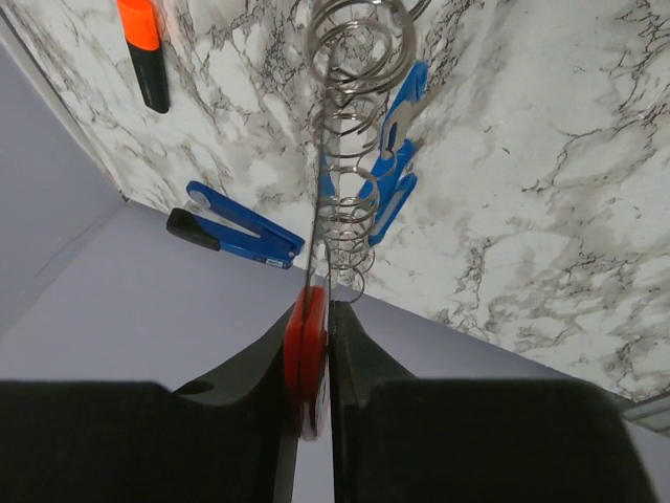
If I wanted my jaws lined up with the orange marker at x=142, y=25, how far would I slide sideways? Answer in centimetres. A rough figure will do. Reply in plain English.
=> 13 cm left, approximately.
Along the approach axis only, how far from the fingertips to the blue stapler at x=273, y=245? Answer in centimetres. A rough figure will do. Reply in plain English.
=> Around 23 cm forward.
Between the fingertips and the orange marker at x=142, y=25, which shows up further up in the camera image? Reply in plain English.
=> In the camera image, the orange marker at x=142, y=25 appears further up.
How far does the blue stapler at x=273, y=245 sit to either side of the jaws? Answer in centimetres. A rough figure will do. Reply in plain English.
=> Around 6 cm left.
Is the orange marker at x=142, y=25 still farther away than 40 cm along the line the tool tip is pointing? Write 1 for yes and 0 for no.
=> 0
